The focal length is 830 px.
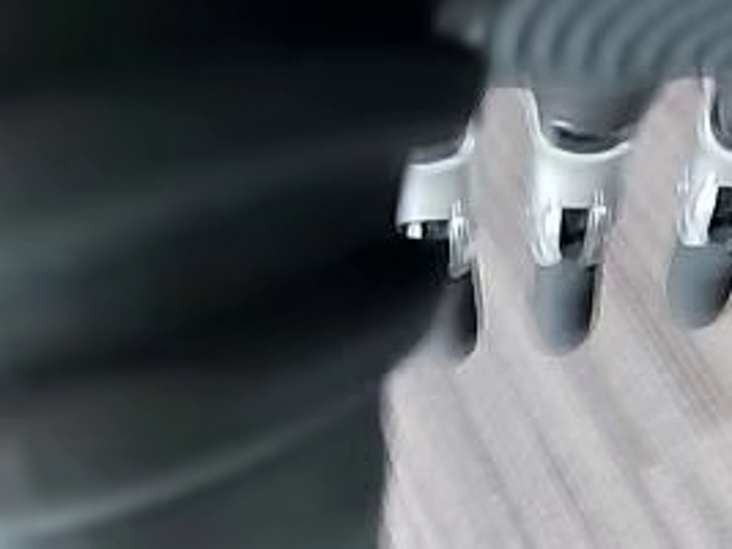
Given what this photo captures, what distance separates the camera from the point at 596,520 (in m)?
0.620

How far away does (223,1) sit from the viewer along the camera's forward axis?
51mm

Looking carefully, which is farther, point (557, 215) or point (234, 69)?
point (557, 215)

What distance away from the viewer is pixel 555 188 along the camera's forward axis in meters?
0.155

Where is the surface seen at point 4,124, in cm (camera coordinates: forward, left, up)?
(4.9, 1.9, 0.7)

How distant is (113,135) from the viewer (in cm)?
5.0

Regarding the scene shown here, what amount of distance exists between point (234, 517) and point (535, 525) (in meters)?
0.639

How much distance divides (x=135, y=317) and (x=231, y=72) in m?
0.016

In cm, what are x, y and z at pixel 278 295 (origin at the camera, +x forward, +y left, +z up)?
(6.0, 0.6, -0.2)

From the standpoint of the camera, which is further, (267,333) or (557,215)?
(557,215)

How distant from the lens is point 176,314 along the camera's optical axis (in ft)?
0.185

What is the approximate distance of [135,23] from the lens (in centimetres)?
5.0

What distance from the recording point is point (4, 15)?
47 mm

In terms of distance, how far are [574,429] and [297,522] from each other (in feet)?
2.047

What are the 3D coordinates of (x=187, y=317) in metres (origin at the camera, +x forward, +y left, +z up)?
(0.057, 0.011, -0.003)

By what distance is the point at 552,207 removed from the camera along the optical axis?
6.33 inches

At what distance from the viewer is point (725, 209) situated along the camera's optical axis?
0.616 ft

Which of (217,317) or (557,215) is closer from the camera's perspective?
(217,317)

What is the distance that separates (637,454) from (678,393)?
57 millimetres
